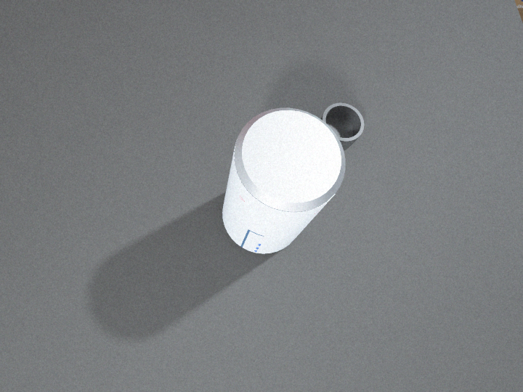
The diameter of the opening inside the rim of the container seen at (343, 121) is 3.1 centimetres.
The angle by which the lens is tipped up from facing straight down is 21°.
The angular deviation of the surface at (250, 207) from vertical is 0°.
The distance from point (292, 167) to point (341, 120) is 17.0 centimetres.
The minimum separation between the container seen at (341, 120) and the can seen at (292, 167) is 5.4 centimetres.
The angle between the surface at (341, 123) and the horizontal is 0°.
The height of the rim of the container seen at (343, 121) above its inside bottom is 1.8 centimetres.
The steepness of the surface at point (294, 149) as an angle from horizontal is 0°.
